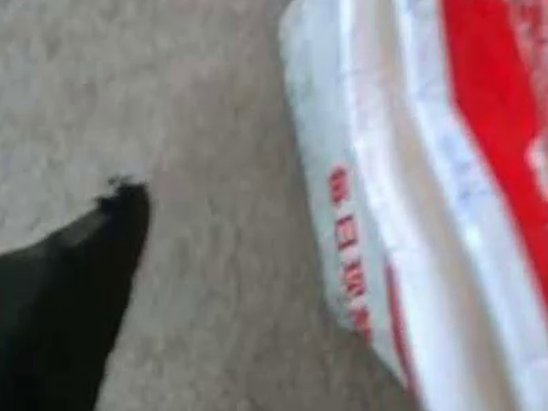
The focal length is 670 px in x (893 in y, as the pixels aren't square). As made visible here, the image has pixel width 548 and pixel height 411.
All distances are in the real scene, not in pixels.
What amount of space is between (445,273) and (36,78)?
152mm

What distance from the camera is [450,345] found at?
0.308 feet

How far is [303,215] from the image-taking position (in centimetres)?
18.2

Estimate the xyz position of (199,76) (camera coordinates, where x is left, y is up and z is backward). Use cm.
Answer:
(2.1, 2.8, -19.8)

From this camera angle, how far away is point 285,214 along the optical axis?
0.18 meters

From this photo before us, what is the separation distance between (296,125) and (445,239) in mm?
91

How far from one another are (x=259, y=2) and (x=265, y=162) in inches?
1.46

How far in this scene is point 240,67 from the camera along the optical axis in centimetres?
19.5

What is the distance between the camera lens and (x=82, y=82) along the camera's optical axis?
0.677ft

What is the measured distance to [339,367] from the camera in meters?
0.17

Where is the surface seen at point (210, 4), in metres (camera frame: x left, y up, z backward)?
(0.018, 0.044, -0.201)

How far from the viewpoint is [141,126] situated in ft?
0.65

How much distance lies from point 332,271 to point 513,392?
0.288 ft

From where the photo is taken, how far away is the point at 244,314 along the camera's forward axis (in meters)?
0.18

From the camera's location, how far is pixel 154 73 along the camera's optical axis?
0.661 feet

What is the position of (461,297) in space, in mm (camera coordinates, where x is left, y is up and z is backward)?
(-28, -10, -95)
